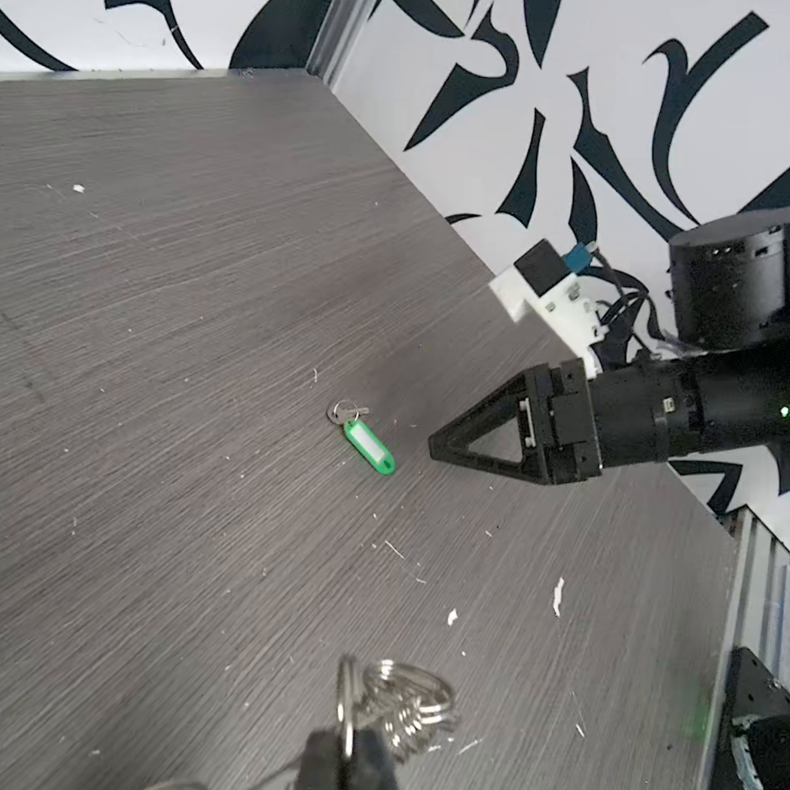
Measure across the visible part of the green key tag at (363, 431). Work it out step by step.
True span ≈ 6.3 cm
Endpoints: (338, 402), (394, 467)
Apparent span = √((394 - 338)² + (467 - 402)²) = 86 px
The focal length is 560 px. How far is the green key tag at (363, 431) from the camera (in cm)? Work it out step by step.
Distance = focal length · true span / apparent span = 560 · 6.3 / 86 = 41.0 cm
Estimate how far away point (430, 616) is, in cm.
37.3
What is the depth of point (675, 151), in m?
0.56
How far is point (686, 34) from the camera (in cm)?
52.2
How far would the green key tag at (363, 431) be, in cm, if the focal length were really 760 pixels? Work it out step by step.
Distance = focal length · true span / apparent span = 760 · 6.3 / 86 = 55.7 cm
